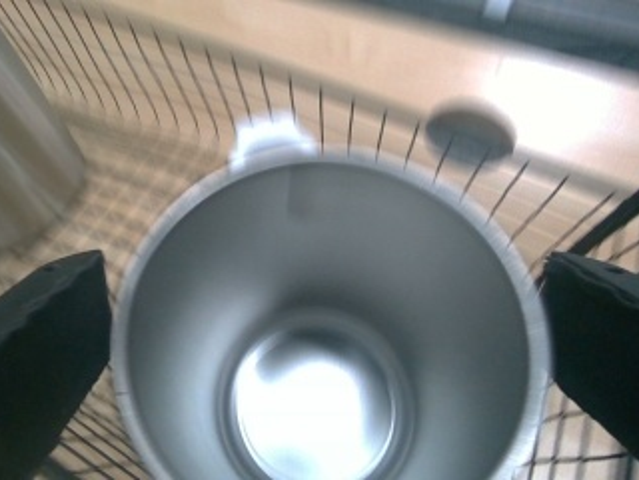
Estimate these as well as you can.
Operator: Need depth of the point at (x=46, y=87) from the camera.
Robot: 29.6 centimetres.
Operator: depth of the cup at pixel (x=330, y=331)
Robot: Approximately 12.2 centimetres.
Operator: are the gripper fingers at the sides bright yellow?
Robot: No, the fingers are black.
Operator: Is the point at (x=358, y=407) less than 20 centimetres from the camera?
Robot: yes
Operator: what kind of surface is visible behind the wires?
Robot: Light wood-look surface
Operator: I'd like the distance from the camera to the point at (x=214, y=105).
Robot: The depth is 28.8 centimetres.
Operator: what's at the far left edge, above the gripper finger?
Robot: It's part of a blurry, smooth grayish-beige object with a rounded lower edge.
